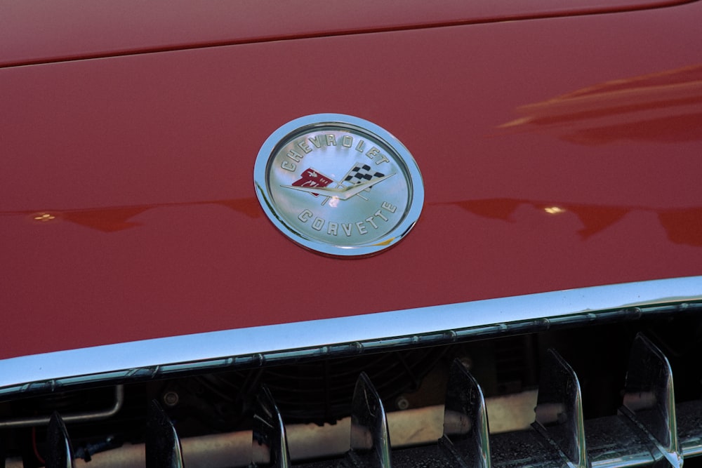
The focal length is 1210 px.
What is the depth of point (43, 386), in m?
0.670
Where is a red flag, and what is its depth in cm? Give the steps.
Pixel: (312, 179)
Edges: (293, 182), (333, 180)
Apparent size = sqrt((333 - 293)^2 + (182 - 180)^2) = 40 px
Physical size: about 2.4 cm
Depth = focal length * physical size / apparent size = 1210 * 2.4 / 40 = 72.6 cm
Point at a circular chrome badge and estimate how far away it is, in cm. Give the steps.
Pixel: (339, 184)
Edges: (256, 158), (420, 210)
Apparent size = sqrt((420 - 256)^2 + (210 - 158)^2) = 172 px
Physical size: about 10.5 cm
Depth = focal length * physical size / apparent size = 1210 * 10.5 / 172 = 73.9 cm
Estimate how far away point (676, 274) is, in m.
0.760
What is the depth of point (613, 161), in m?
0.784
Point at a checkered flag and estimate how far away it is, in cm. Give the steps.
Pixel: (361, 175)
Edges: (344, 178), (384, 174)
Apparent size = sqrt((384 - 344)^2 + (178 - 174)^2) = 40 px
Physical size: about 2.5 cm
Depth = focal length * physical size / apparent size = 1210 * 2.5 / 40 = 75.6 cm
